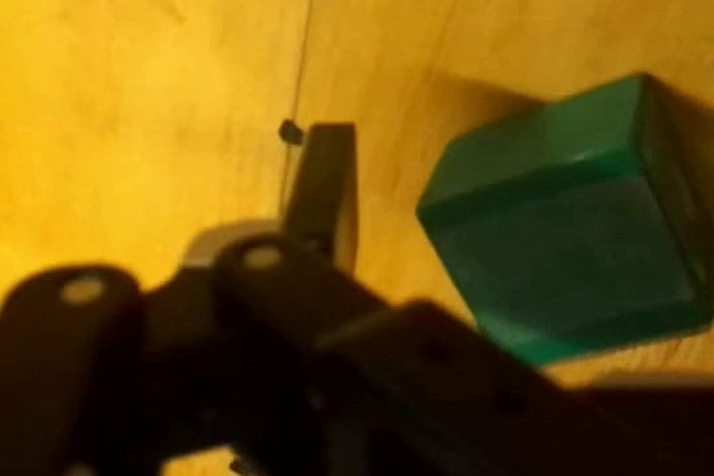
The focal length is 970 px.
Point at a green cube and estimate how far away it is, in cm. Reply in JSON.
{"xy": [567, 220], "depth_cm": 15.4}
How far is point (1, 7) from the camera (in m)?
0.21
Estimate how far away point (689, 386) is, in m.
0.10
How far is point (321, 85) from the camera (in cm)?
19.3
